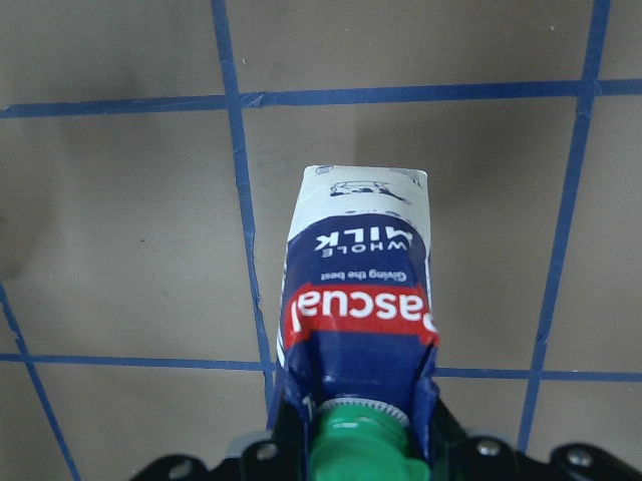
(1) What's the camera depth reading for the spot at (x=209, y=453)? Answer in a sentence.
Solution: I'd estimate 49.3 cm.
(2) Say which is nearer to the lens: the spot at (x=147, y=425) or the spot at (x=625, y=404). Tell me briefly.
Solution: The spot at (x=625, y=404), I think.
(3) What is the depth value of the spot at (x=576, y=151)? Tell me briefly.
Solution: 31.9 cm.
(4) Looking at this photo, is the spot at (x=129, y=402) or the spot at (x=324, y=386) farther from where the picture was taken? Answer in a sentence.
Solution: It would be the spot at (x=129, y=402).
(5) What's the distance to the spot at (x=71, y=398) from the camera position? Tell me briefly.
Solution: Close to 47.9 cm.
